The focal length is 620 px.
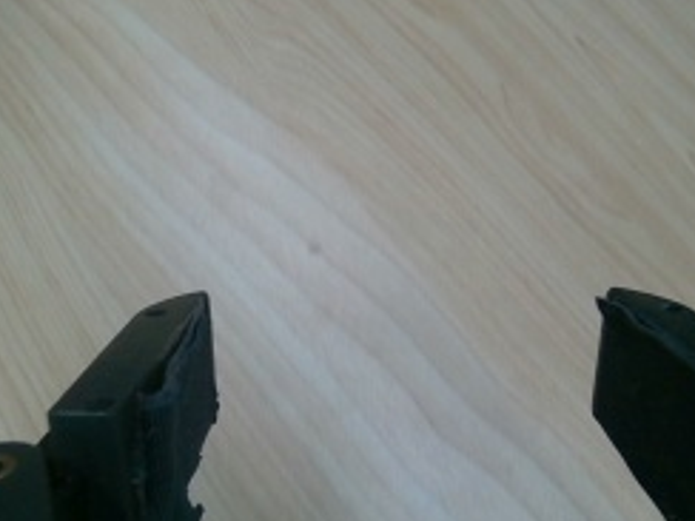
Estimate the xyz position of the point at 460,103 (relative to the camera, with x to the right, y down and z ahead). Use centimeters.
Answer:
(4.6, -6.4, 25.6)

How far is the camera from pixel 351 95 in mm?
243

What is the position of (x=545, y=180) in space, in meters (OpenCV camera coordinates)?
(0.079, -0.032, 0.248)

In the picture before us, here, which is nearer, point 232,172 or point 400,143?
point 232,172

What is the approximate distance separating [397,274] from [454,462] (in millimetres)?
63

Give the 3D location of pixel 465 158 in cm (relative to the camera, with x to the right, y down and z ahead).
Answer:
(4.6, -4.0, 24.2)

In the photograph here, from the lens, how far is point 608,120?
27.6 centimetres

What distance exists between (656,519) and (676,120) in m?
0.187

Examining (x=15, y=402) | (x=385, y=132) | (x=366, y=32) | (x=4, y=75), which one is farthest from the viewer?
(x=366, y=32)

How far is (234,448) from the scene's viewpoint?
0.167m

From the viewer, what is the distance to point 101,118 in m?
0.208

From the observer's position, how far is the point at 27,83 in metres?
0.207

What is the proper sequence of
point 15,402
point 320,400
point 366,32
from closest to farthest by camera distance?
point 15,402 < point 320,400 < point 366,32

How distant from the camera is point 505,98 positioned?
0.871 feet

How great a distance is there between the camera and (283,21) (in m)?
0.253

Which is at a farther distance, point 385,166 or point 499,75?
point 499,75

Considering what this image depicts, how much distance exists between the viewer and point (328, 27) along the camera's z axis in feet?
0.849

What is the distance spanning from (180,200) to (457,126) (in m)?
0.114

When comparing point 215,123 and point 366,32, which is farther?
point 366,32

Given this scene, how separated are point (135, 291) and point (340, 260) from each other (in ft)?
0.212

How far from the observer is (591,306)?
0.730 ft

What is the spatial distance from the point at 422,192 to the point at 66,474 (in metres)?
0.179

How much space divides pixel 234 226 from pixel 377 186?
5.5cm
